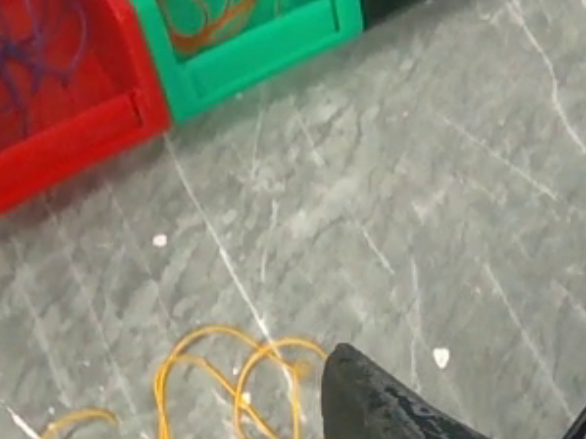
How far from the camera would you say the spot at pixel column 146, row 302 is (millimeters)? Roughly is fine.
Approximately 435 mm
For this image, determine the depth of the spot at pixel column 242, row 206. Give it in millimeters. Roughly is fine.
Approximately 462 mm
What's the range from the camera to the spot at pixel column 467, row 291 (millimeters)? Roughly is fine.
Approximately 468 mm
What's the distance from my viewpoint to the spot at pixel column 510, row 61 (millimeters)? Roughly is fine.
Approximately 523 mm
